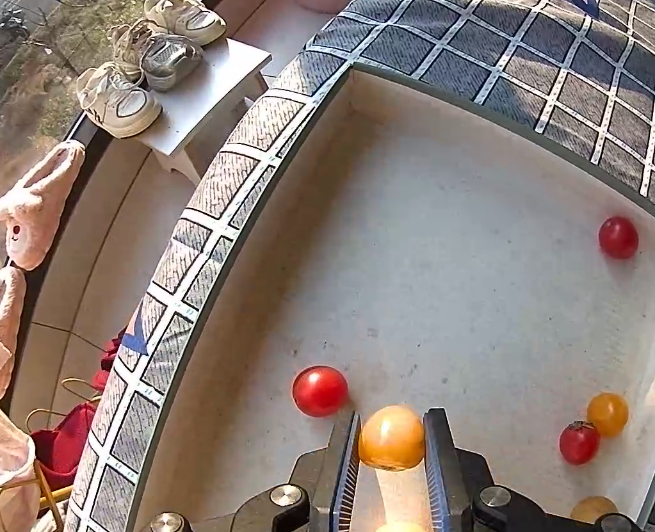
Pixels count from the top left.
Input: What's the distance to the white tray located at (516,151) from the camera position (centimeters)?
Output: Roughly 17.4 centimeters from the viewpoint.
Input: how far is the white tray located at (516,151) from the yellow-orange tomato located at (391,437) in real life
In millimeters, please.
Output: I get 149 millimeters.
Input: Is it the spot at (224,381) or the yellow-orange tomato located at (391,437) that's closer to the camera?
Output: The yellow-orange tomato located at (391,437), I think.
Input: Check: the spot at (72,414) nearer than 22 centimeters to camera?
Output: No.
